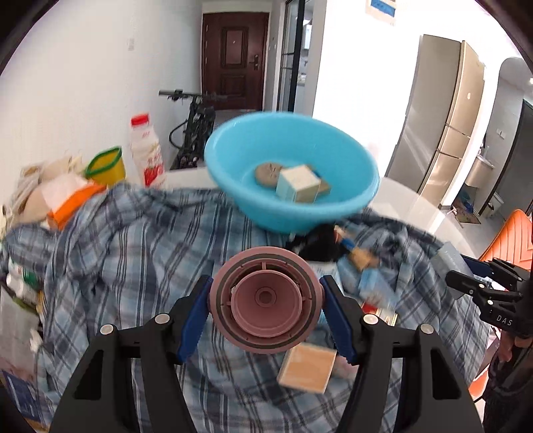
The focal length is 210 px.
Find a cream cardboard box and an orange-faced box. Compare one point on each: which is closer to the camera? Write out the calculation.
Cream cardboard box: at (297, 188), depth: about 35.2 cm
Orange-faced box: at (307, 371), depth: about 16.9 cm
Compare the depths: 16.9 < 35.2
Closer to the camera: orange-faced box
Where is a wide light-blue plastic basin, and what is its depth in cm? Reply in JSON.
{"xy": [352, 173], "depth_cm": 37.0}
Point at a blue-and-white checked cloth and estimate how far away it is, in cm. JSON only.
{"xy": [133, 252], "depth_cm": 24.9}
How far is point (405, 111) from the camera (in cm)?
137.9
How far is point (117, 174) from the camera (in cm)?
40.7
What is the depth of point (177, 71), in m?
1.638
